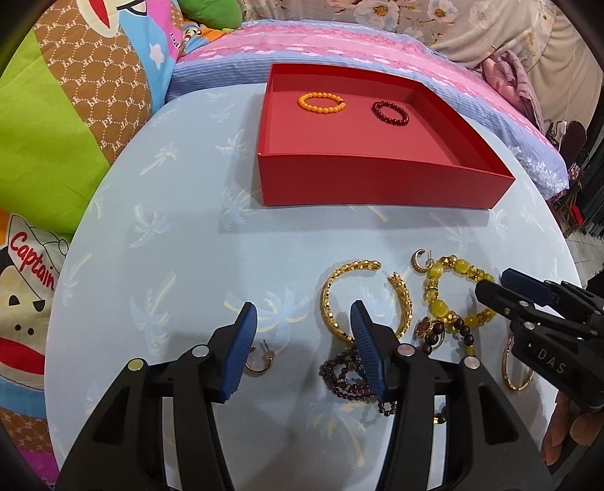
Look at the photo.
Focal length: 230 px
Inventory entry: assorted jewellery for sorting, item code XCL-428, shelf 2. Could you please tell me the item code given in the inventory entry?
XCL-428
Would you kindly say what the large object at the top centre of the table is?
It is an open red box with two beaded bracelets inside.
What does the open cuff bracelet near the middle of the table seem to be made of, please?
It seems to be made of gold-coloured metal.
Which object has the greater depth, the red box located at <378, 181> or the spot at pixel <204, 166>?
The spot at pixel <204, 166>
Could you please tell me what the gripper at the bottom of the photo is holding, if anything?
Nothing, its jaws are open
